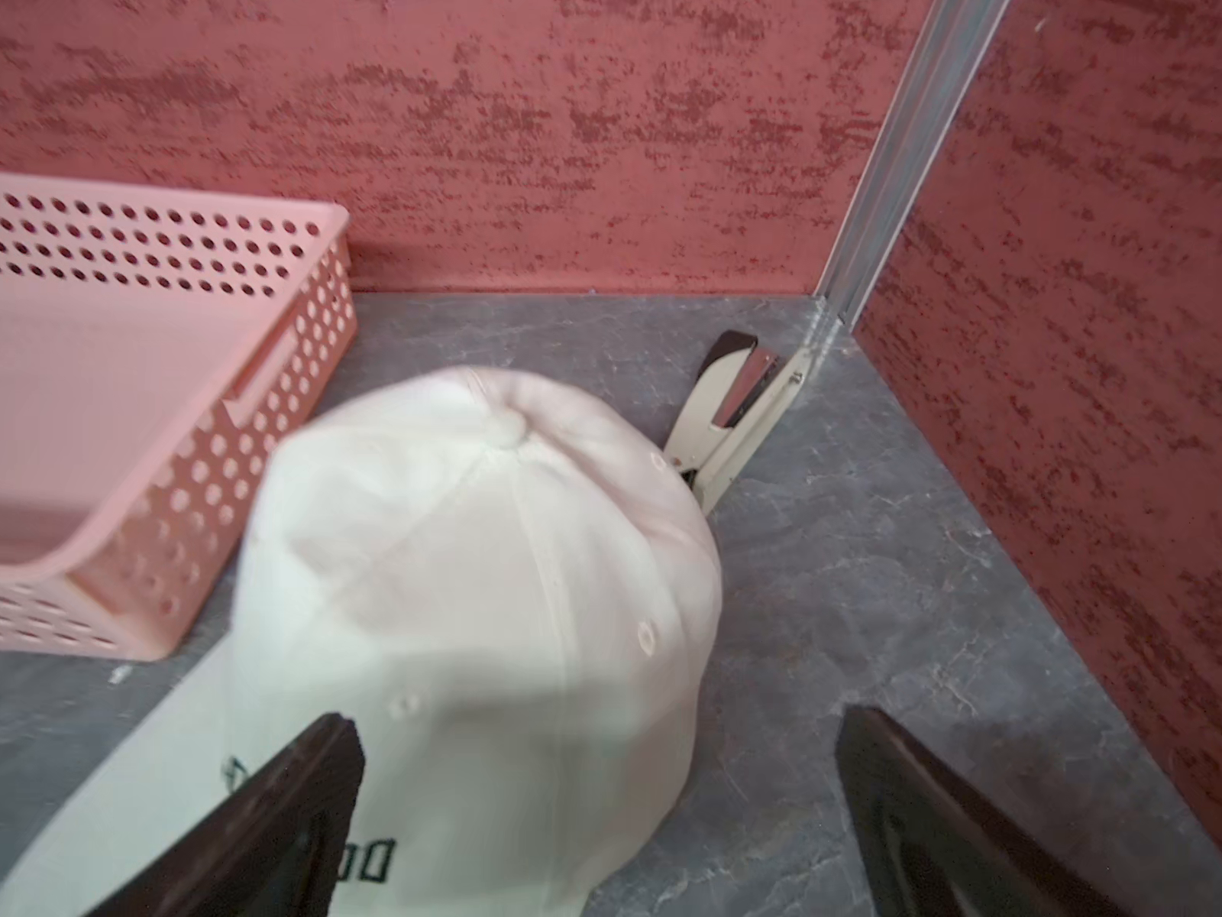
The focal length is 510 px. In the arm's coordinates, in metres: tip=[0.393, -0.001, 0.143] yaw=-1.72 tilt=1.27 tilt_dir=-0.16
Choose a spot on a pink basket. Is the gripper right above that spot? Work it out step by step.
Pink basket: at (110, 335)
Where the gripper would land: (580, 848)
Gap right in the picture ≈ -0.324 m
Gap up in the picture ≈ 0.261 m
Picture right, in the arm's axes = (cos(yaw), sin(yaw)) = (cos(-1.72), sin(-1.72)) = (-0.149, -0.989)
Picture up, in the arm's axes = (-sin(yaw), cos(yaw)) = (0.989, -0.149)
Move = gap right * picture right + gap up * picture up = -0.324 * (-0.149, -0.989) + 0.261 * (0.989, -0.149) = (0.306, 0.282) m
Goal = tip + move = (0.393, -0.001) + (0.306, 0.282) = (0.699, 0.281) m
Length of the move = sqrt(0.306^2 + 0.282^2) = 0.416 m
Lined up (within 0.02 m)? 0.416 >= 0.02, so no
